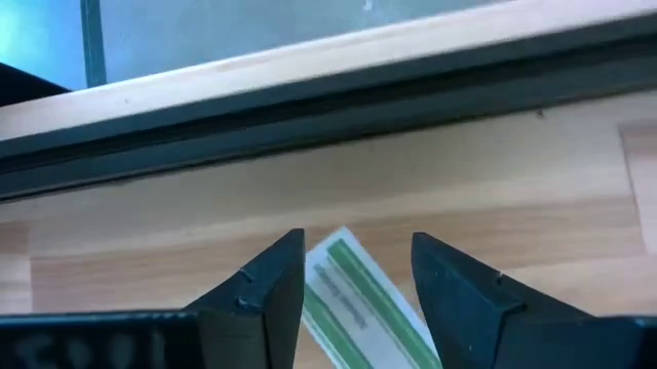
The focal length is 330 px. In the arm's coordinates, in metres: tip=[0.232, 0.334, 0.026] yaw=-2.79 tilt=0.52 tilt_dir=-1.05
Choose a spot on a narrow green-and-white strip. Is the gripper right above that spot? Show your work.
Narrow green-and-white strip: pixel (353, 301)
Where the gripper would land: (362, 245)
Error right in the picture: about -0.003 m
Error up in the picture: about -0.021 m
Picture right, in the arm's axes = (cos(yaw), sin(yaw)) = (cos(-2.79), sin(-2.79)) = (-0.939, -0.344)
Picture up, in the arm's axes = (-sin(yaw), cos(yaw)) = (0.344, -0.939)
Move = error right * picture right + error up * picture up = -0.003 * (-0.939, -0.344) + (-0.021) * (0.344, -0.939) = (-0.004, 0.021) m
New position = tip + move = (0.232, 0.334) + (-0.004, 0.021) = (0.228, 0.355) m
Length of the move = sqrt((-0.004)^2 + 0.021^2) = 0.021 m
Lined up (within 0.02 m)? 0.021 >= 0.02, so no
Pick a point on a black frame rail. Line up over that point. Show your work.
Black frame rail: pixel (329, 97)
Where the gripper would land: (362, 245)
Error right in the picture: about -0.010 m
Error up in the picture: about 0.048 m
Picture right, in the arm's axes = (cos(yaw), sin(yaw)) = (cos(-2.79), sin(-2.79)) = (-0.939, -0.344)
Picture up, in the arm's axes = (-sin(yaw), cos(yaw)) = (0.344, -0.939)
Move = error right * picture right + error up * picture up = -0.010 * (-0.939, -0.344) + 0.048 * (0.344, -0.939) = (0.026, -0.042) m
New position = tip + move = (0.232, 0.334) + (0.026, -0.042) = (0.258, 0.292) m
Length of the move = sqrt(0.026^2 + (-0.042)^2) = 0.049 m
Lined up already (within 0.02 m)? 0.049 >= 0.02, so no
